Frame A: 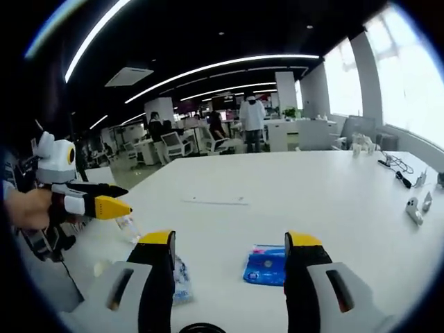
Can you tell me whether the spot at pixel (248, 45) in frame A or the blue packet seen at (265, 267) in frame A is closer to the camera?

the blue packet seen at (265, 267) in frame A

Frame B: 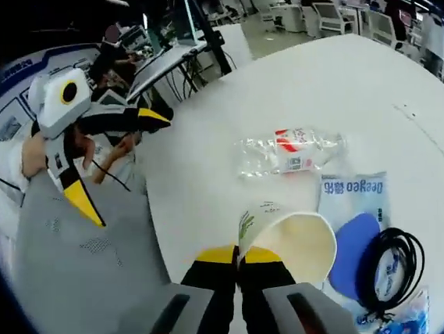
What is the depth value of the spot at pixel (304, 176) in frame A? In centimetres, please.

62 centimetres

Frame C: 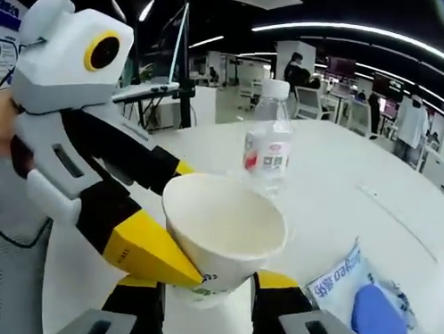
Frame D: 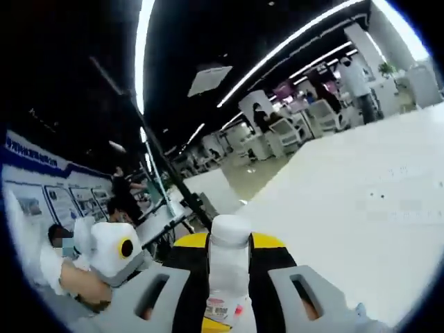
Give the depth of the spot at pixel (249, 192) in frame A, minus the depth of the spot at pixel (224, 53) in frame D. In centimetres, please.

-177 centimetres

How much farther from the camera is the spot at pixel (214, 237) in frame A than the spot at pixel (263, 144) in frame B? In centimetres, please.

17 centimetres

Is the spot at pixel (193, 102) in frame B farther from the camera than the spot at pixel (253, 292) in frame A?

yes

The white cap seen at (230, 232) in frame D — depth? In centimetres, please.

11 centimetres

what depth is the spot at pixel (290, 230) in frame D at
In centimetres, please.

32 centimetres

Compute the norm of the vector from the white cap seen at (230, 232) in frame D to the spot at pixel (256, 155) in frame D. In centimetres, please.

445 centimetres

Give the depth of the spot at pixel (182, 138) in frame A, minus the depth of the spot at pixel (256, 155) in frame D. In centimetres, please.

-99 centimetres

